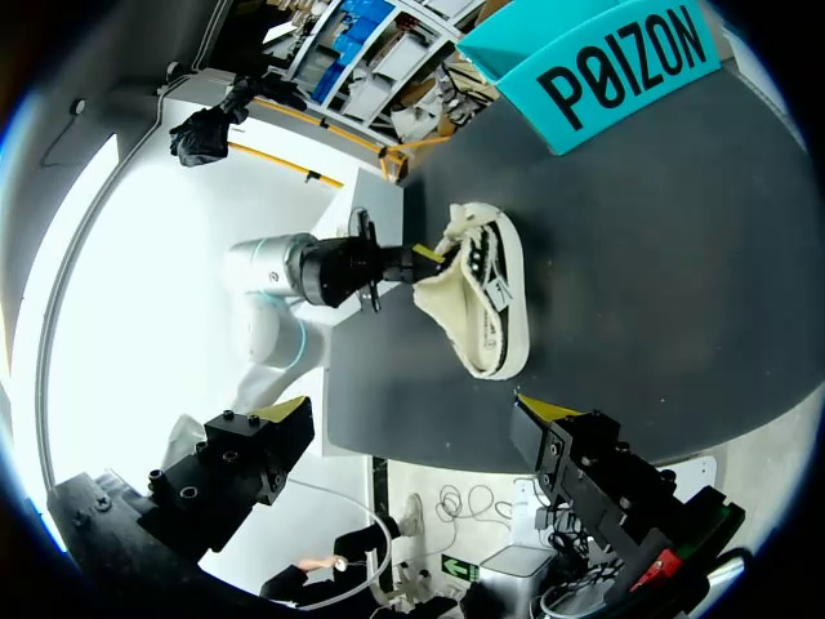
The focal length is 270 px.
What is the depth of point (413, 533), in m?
1.233
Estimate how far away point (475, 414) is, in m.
0.347
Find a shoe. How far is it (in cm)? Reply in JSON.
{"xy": [410, 525], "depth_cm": 125.7}
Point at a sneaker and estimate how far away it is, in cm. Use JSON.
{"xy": [491, 289], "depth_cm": 29.7}
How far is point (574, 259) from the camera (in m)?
0.282
